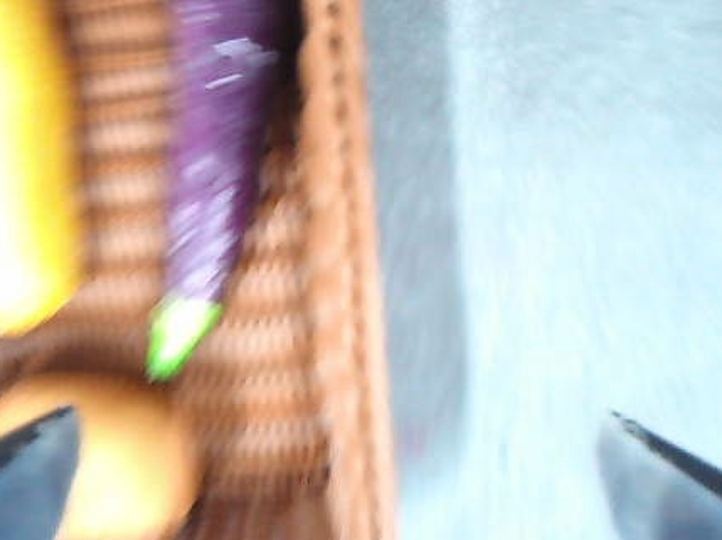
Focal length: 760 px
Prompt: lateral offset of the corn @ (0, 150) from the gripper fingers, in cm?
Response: 12.5 to the left

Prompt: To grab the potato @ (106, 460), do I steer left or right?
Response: left

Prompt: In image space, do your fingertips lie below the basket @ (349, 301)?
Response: yes

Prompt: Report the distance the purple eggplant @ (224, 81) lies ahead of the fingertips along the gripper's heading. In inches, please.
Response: 6.0

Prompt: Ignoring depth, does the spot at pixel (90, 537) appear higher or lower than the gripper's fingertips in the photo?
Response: lower

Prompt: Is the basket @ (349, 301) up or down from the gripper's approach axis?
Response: down

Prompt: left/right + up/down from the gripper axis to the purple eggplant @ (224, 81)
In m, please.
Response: 0.043 to the left / 0.042 up

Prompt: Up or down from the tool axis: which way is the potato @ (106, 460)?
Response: down

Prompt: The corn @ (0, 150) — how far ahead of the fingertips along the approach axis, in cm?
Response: 15.4

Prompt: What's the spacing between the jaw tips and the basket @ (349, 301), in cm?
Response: 11.4

